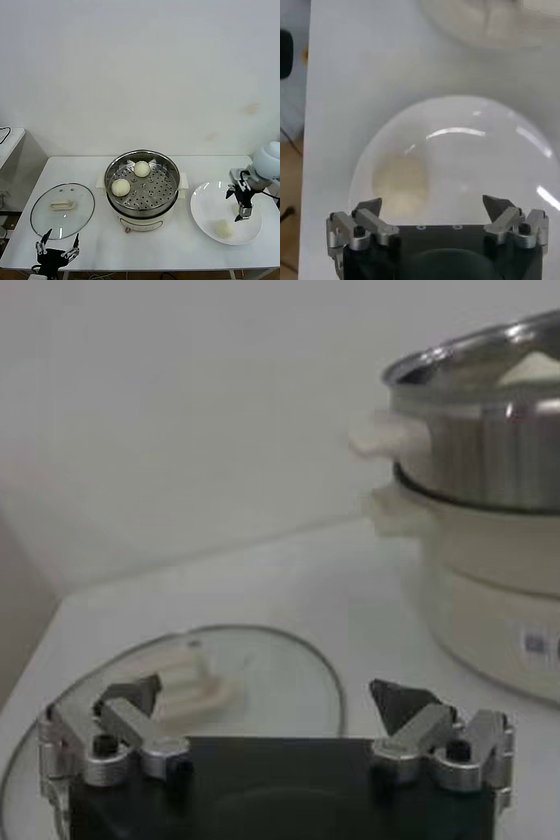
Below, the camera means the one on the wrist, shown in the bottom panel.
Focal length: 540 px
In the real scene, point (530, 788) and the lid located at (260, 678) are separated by 8.7 inches, point to point.
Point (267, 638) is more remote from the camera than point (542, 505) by 8.5 inches.
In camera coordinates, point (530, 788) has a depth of 12.9 inches.
